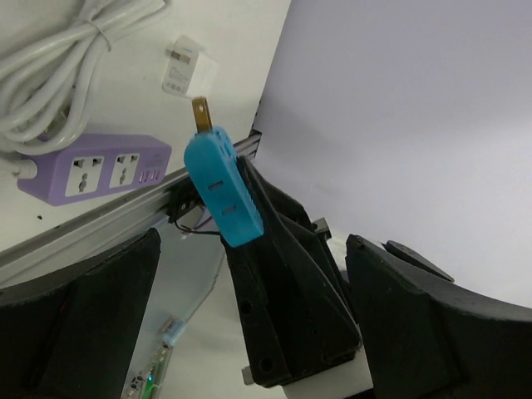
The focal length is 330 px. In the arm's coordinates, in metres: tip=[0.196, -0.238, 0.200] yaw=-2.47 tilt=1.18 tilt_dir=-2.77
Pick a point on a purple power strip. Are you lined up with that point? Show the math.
Purple power strip: at (100, 165)
Going straight down, the gripper lands at: (244, 236)
Gap right in the picture ~ 0.032 m (as if seen from straight overhead; perspective puts the point's pixel left of the landing spot)
Gap up in the picture ~ -0.100 m (as if seen from straight overhead; perspective puts the point's pixel above the landing spot)
Picture right, in the arm's axes = (cos(yaw), sin(yaw)) = (cos(-2.47), sin(-2.47)) = (-0.783, -0.622)
Picture up, in the arm's axes = (-sin(yaw), cos(yaw)) = (0.622, -0.783)
Move = gap right * picture right + gap up * picture up = 0.032 * (-0.783, -0.622) + (-0.100) * (0.622, -0.783) = (-0.087, 0.058) m
Goal = tip + move = (0.196, -0.238) + (-0.087, 0.058) = (0.109, -0.180) m
Distance to move = sqrt((-0.087)**2 + 0.058**2) = 0.105 m
Lined up (within 0.02 m)? 0.105 >= 0.02, so no
